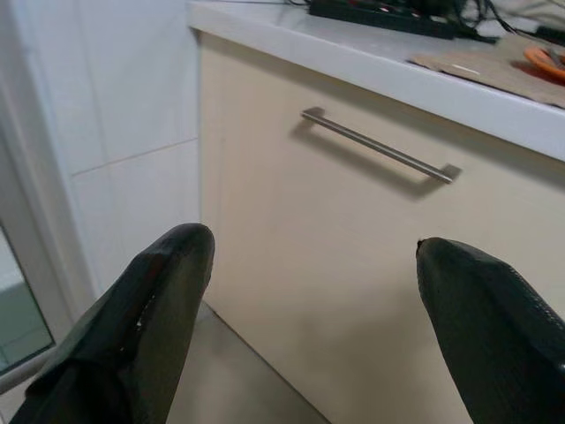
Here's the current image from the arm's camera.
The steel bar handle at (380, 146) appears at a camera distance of 40 centimetres.
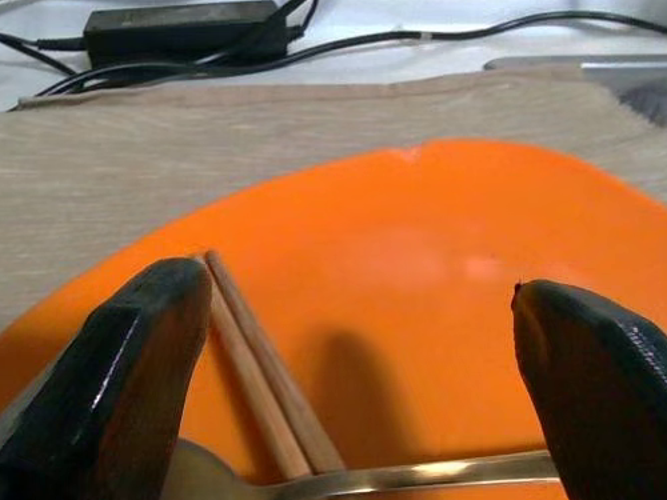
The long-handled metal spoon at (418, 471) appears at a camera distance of 12 centimetres.
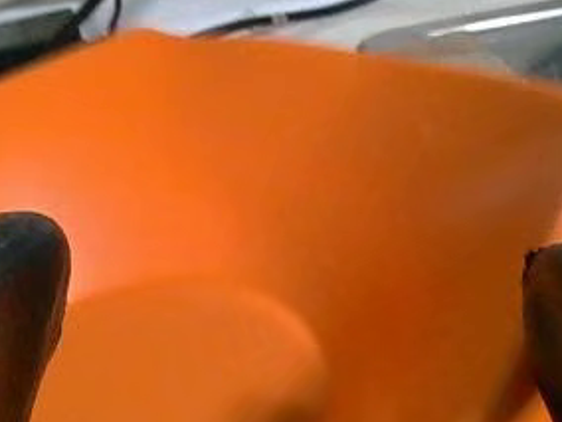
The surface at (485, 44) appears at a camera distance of 38 centimetres.
